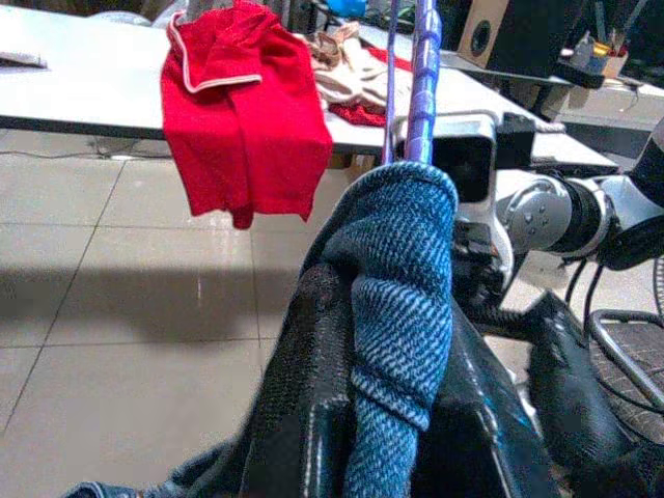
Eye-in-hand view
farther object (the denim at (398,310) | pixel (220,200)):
pixel (220,200)
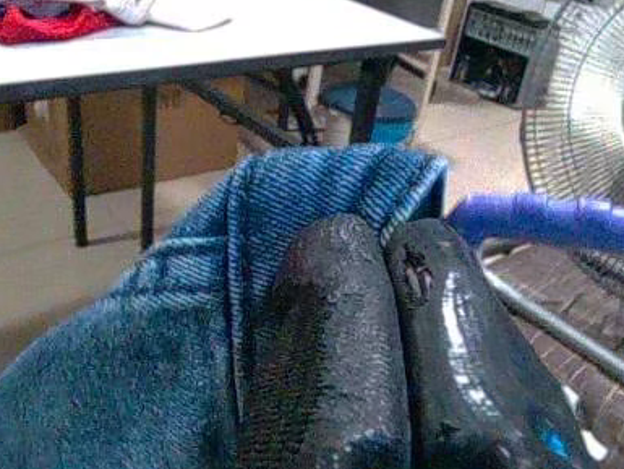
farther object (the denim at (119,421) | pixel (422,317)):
denim at (119,421)
